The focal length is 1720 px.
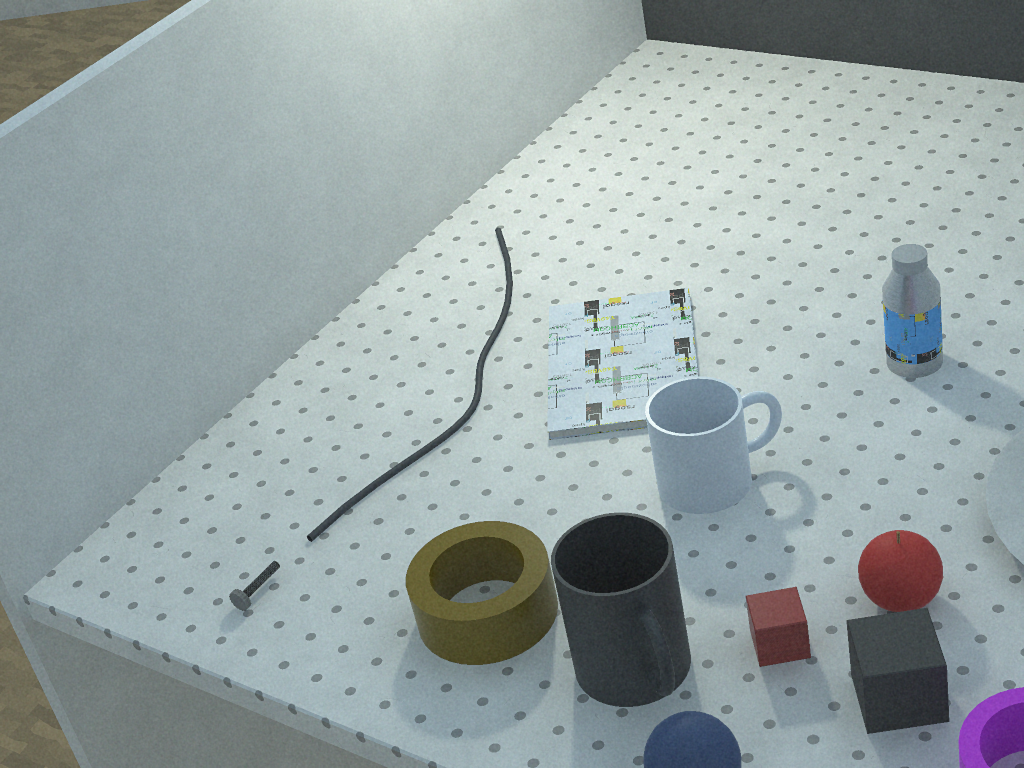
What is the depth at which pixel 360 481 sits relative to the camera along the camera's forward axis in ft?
5.062

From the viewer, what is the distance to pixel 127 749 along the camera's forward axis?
5.411 ft

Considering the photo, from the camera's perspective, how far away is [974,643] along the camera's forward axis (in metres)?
1.257

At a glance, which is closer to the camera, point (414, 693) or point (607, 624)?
point (607, 624)

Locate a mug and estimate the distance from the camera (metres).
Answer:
(708, 456), 1.390 metres

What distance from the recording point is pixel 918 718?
119.8 cm

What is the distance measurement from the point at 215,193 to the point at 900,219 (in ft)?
2.236

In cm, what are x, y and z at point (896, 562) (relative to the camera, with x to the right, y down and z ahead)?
(28.3, 13.1, 126.2)

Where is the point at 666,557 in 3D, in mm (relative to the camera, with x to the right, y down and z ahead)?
(113, 127, 1261)

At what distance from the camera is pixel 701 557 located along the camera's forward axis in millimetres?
1383

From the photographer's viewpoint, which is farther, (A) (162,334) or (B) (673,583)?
(A) (162,334)

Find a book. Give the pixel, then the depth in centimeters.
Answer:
(615, 360), 160.6 centimeters

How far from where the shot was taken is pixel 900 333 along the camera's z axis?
4.914 ft

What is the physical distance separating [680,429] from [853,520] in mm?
170

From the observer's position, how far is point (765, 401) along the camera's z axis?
1.427 metres

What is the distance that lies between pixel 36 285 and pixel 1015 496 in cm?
81.8

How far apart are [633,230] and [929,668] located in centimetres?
74.6

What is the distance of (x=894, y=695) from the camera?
46.61 inches

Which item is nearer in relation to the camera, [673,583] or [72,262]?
[673,583]
